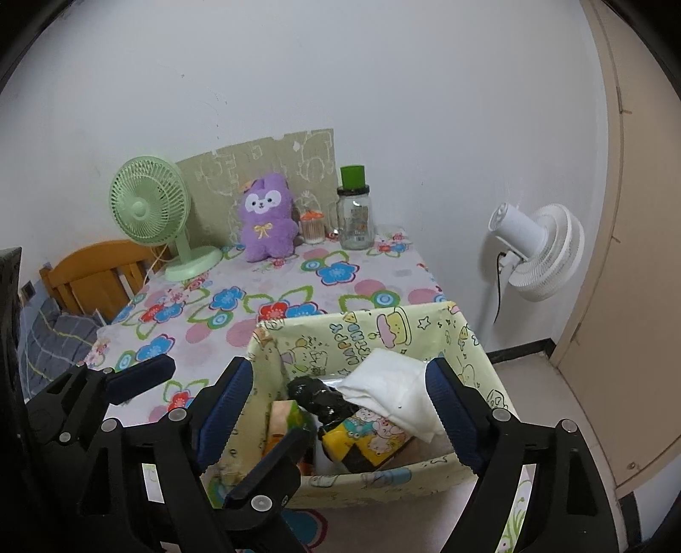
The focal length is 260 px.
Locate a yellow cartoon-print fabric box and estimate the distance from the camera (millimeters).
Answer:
(362, 336), 250 millimeters

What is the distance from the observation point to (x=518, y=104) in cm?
48.7

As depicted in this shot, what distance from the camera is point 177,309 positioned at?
0.461m

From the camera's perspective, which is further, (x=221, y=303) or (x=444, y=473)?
(x=221, y=303)

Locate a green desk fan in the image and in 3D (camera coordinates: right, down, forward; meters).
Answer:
(149, 209), at (-0.397, -0.173, 0.426)

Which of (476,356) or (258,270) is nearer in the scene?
(476,356)

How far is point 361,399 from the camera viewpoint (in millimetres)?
195

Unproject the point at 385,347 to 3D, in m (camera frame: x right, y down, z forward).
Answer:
(0.047, 0.056, 0.256)

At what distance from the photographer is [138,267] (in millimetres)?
710

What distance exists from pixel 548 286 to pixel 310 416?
1.995ft

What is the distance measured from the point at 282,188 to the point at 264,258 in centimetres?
17.9

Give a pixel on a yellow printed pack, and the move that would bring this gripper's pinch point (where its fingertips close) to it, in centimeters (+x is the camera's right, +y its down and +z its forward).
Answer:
(366, 443), offset (2.1, 8.1, 4.9)

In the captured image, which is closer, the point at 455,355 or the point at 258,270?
the point at 455,355

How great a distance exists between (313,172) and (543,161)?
737 millimetres

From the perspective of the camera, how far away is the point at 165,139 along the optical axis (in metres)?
0.530

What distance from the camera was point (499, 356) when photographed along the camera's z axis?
107.0 centimetres

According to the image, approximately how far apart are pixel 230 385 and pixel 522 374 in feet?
4.472

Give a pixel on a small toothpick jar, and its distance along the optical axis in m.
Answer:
(313, 228), 0.623 m

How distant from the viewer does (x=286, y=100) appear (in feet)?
1.696

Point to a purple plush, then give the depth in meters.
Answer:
[266,217], 0.568 meters

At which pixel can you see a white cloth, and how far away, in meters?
(396, 389), 0.186 meters

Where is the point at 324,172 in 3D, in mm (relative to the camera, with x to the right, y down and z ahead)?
(-35, -307, 628)

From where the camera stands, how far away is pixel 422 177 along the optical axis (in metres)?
0.634
